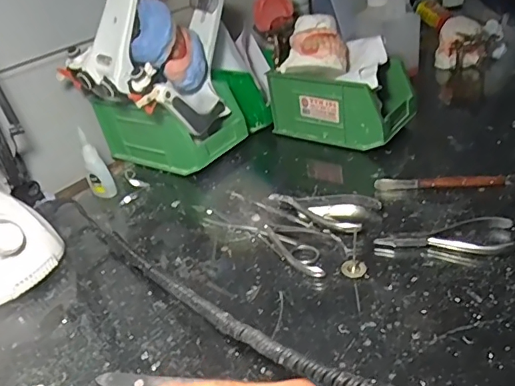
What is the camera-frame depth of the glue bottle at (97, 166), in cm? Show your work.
Edge pixels: (77, 128), (112, 198)
Real span parallel to the image plane ≈ 9.1 cm
Apparent span = √((112 - 77)² + (198 - 128)²) = 78 px
Focal length ≈ 490 px
Depth = focal length · real span / apparent span = 490 · 9.1 / 78 = 57.2 cm
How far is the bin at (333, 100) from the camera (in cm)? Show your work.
Edge pixels: (272, 115), (417, 101)
Real span parallel to the image plane ≈ 19.2 cm
Apparent span = √((417 - 272)² + (115 - 101)²) = 146 px
Depth = focal length · real span / apparent span = 490 · 19.2 / 146 = 64.4 cm
